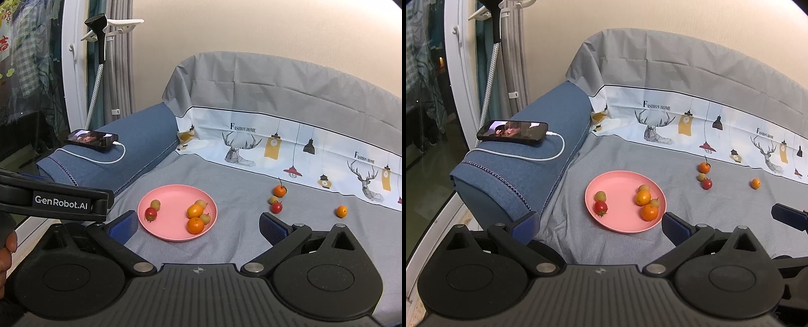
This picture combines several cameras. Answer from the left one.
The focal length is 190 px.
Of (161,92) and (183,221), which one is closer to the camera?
(183,221)

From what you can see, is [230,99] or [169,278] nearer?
[169,278]

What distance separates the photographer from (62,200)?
93 mm

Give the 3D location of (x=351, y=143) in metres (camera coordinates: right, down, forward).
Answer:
(0.673, -0.111, 0.629)

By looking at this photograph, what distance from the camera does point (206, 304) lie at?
4.1 centimetres

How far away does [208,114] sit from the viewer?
80.4 cm

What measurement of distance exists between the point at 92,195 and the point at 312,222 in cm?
53.8

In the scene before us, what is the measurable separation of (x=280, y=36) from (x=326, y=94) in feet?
1.232

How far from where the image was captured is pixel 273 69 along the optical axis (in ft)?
2.191

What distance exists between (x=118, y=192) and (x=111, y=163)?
8.9cm

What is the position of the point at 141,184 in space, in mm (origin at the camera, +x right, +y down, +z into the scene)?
(-173, 47, 544)

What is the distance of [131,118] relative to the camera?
2.096ft

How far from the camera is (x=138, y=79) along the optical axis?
109.2cm

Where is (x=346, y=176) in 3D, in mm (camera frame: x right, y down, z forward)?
(620, 32, 616)

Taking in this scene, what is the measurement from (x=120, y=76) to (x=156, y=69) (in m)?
0.227

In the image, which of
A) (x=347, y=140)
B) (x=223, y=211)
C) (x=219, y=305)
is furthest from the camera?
(x=347, y=140)

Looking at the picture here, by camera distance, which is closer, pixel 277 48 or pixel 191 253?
pixel 191 253

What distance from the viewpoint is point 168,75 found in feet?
3.316

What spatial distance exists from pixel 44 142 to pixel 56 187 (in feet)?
7.378

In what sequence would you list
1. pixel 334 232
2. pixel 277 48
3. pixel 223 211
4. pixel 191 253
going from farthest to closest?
pixel 277 48, pixel 223 211, pixel 191 253, pixel 334 232

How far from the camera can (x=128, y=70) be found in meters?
1.020

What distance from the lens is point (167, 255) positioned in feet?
1.197

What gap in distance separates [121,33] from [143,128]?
0.540m
